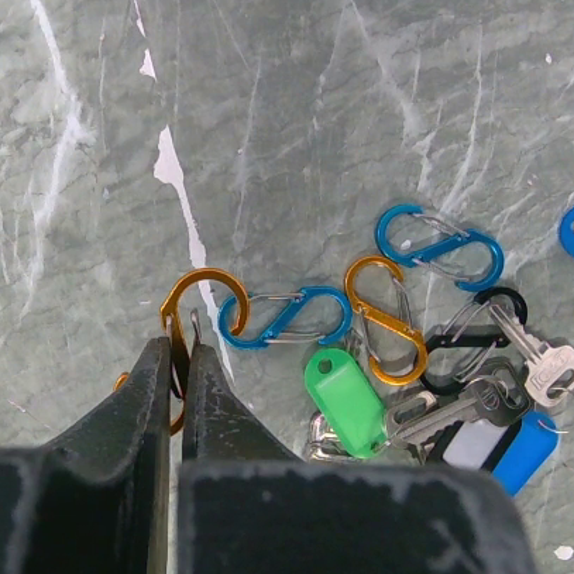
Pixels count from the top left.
Assuming the camera doesn't move, which way should the orange S-clip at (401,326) be pushed sideways so it sits in the horizontal centre of the image?
left
What 3D move in camera directions (left/right, up/down, forward/back) takes the orange S-clip at (401,326) to the position of the green key at (339,387)?
0.9 in left; 0.9 in down; 0.2 in forward
Is a gripper opening of 0.35 in too small to fit around the green key?
yes
